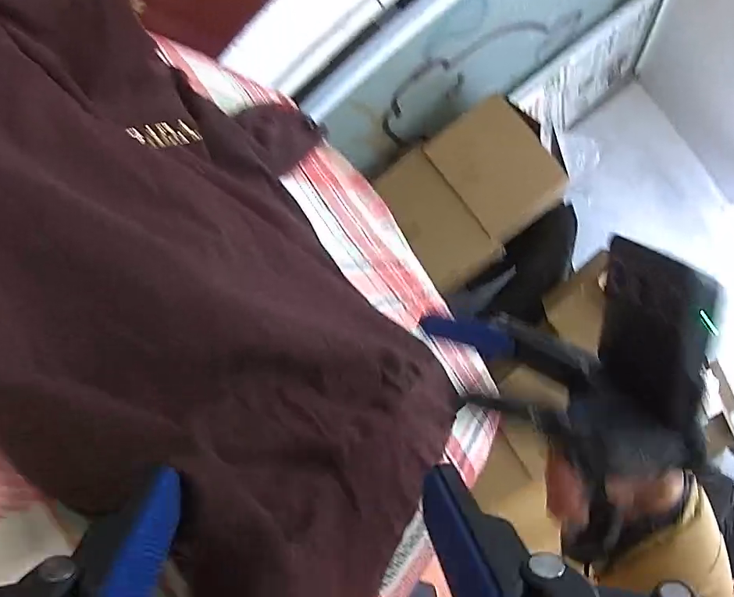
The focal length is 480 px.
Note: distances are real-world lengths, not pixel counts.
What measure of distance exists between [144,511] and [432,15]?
3.061ft

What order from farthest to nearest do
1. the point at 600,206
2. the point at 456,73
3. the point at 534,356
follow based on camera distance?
1. the point at 600,206
2. the point at 456,73
3. the point at 534,356

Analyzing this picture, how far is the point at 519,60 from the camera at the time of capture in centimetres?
124.4

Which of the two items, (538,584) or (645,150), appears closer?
(538,584)

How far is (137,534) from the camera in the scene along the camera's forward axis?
7.6 cm

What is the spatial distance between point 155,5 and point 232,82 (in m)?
0.148

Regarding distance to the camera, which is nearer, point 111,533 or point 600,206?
point 111,533

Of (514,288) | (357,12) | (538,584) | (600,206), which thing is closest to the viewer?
(538,584)

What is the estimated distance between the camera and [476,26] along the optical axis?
37.26 inches

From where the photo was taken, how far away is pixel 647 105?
2.081 metres

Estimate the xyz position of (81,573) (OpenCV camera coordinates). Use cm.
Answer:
(-4.8, 4.6, 6.2)

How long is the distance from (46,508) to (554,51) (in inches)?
64.89

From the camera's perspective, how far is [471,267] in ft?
4.093

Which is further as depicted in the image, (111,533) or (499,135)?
(499,135)

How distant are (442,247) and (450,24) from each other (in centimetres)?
57.9

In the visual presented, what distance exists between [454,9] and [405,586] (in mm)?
978

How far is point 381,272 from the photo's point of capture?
512mm

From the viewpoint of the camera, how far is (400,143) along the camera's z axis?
1.269 m

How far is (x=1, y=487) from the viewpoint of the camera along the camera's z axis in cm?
10.5

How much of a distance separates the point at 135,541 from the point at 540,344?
0.235m

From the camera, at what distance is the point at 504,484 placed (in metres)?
1.227

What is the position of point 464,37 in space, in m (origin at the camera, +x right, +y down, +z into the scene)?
(0.235, -0.596, 0.970)

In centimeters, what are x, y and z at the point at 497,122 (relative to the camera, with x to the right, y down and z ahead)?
(34.5, -46.2, 116.9)
